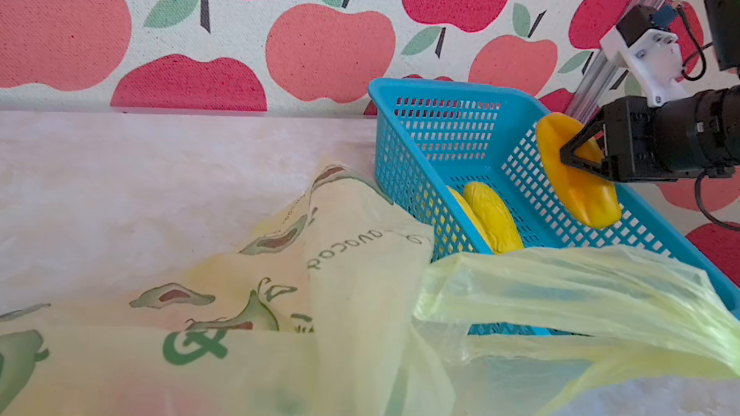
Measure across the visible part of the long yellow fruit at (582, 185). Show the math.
Actual span ~ 10.6 cm
Edges: (547, 116), (604, 227)
Apparent span = sqrt((604 - 547)**2 + (227 - 116)**2) = 125 px
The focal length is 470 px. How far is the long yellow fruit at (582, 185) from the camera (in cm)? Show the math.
Depth = focal length * actual span / apparent span = 470 * 10.6 / 125 = 39.9 cm
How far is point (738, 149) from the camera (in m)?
0.306
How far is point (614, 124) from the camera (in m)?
0.366
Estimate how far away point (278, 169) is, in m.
0.524
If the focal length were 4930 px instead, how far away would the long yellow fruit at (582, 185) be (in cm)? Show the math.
Depth = focal length * actual span / apparent span = 4930 * 10.6 / 125 = 418.1 cm
